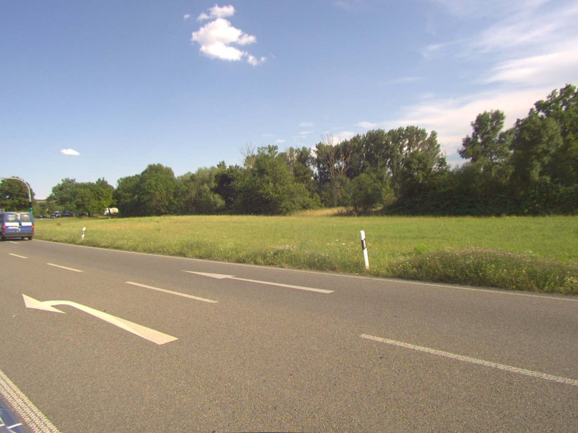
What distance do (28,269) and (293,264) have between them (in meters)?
8.18

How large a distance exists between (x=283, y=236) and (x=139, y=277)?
36.5 feet

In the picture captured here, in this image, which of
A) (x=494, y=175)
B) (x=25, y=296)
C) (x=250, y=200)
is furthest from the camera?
(x=250, y=200)

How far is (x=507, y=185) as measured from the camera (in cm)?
3774

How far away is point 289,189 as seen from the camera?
203ft

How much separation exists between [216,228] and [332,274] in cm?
1962

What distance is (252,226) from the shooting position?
2883cm

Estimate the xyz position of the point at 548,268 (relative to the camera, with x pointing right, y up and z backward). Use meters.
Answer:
(4.88, -0.95, -7.07)

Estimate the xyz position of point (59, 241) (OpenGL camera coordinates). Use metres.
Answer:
(-15.86, -1.70, -24.10)

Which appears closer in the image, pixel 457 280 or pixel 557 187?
pixel 457 280

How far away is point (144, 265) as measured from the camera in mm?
11325

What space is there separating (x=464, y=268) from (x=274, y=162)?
204 feet

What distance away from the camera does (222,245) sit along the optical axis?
1509 centimetres

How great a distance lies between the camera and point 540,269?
7.08m

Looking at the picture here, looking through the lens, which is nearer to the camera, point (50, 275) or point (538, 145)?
point (50, 275)

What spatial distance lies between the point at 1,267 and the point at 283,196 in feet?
184

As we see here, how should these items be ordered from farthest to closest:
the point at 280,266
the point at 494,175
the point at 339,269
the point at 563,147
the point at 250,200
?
the point at 250,200
the point at 563,147
the point at 494,175
the point at 280,266
the point at 339,269

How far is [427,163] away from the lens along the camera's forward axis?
44.0 meters

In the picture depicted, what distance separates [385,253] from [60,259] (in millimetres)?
12089

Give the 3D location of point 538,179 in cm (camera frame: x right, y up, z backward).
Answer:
(2294, 330, -3438)

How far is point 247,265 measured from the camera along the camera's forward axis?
11209 millimetres

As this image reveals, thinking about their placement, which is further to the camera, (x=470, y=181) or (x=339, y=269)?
(x=470, y=181)

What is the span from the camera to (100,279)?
29.1ft
